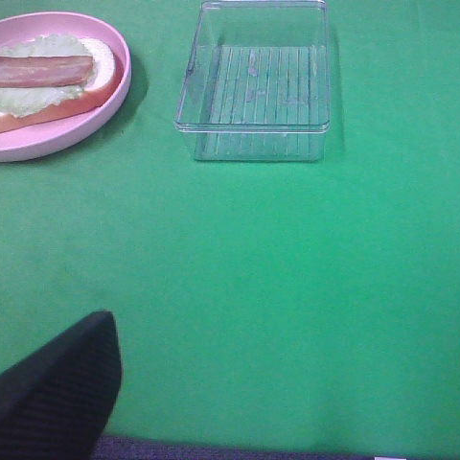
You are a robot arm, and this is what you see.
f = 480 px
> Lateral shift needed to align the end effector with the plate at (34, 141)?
21.5 cm left
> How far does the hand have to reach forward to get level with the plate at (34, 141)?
32.2 cm
